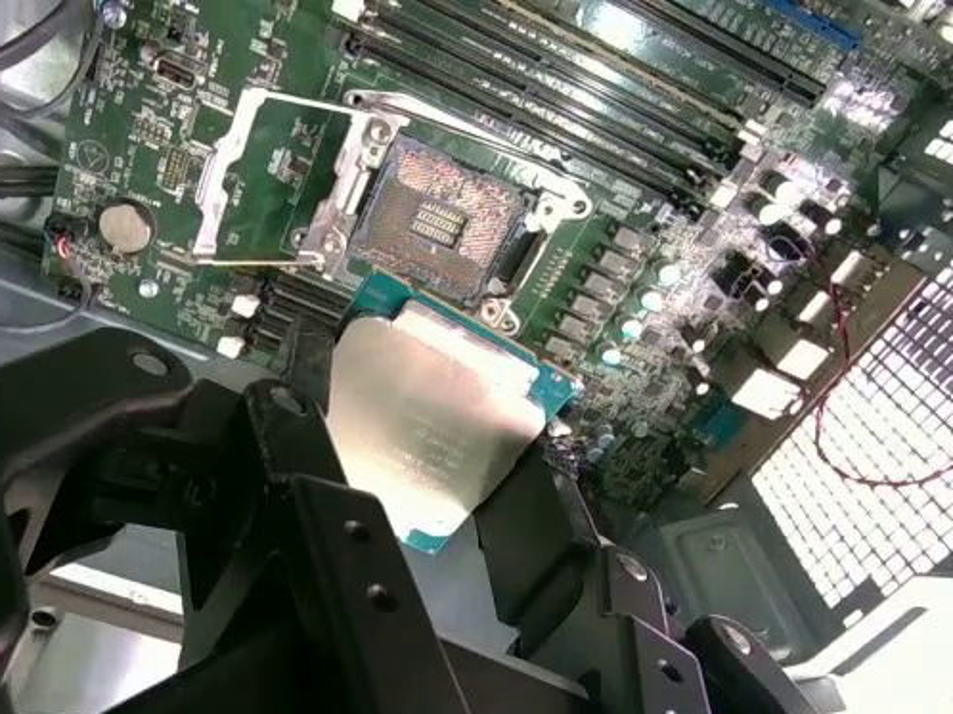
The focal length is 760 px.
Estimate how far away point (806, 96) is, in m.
0.26
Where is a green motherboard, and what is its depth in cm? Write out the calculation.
Location: (624, 180)
Opposite edges: (69, 253), (877, 253)
Size in the image = 877 - 69 = 808 px
Physical size ≈ 32.1 cm
Depth = focal length × physical size / size in the image = 760 × 32.1 / 808 = 30.2 cm
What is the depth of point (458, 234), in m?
0.30
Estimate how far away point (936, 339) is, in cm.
25.8
